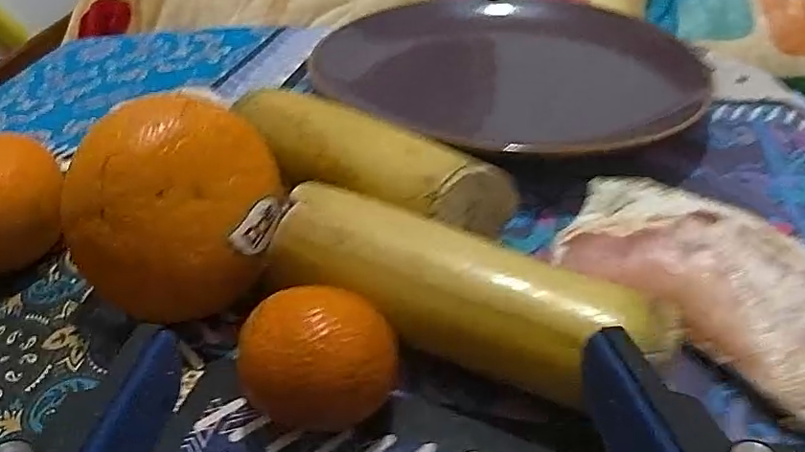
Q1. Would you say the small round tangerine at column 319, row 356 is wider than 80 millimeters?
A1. no

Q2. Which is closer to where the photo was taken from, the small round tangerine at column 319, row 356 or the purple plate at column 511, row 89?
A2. The closer one is the small round tangerine.

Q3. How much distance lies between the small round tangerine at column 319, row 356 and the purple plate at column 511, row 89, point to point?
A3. approx 7.5 inches

